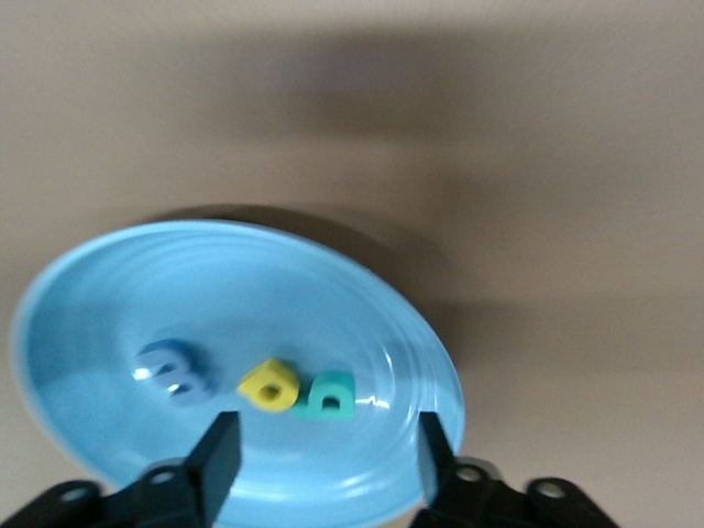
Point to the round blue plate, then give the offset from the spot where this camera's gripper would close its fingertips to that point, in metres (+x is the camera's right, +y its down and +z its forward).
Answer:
(100, 286), offset (-0.096, -0.055, 0.012)

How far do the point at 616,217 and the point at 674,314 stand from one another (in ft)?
0.182

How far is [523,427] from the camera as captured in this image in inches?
8.45

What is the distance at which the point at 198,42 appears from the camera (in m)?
0.135

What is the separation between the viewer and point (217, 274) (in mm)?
174

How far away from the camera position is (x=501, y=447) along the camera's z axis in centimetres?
22.4

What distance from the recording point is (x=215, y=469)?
129 mm

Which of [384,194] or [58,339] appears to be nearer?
[384,194]

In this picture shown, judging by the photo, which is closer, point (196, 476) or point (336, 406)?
point (196, 476)

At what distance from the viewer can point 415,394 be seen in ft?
0.640

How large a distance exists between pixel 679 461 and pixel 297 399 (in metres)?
0.200

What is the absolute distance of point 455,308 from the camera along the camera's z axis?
180 millimetres

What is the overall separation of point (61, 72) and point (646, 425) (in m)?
0.289

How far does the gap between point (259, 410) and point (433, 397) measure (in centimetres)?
8.9

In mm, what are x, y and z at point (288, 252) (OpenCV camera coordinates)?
(-26, -6, 164)

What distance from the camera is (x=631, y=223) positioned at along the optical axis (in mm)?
156

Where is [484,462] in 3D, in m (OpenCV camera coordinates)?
(0.035, 0.052, 0.114)
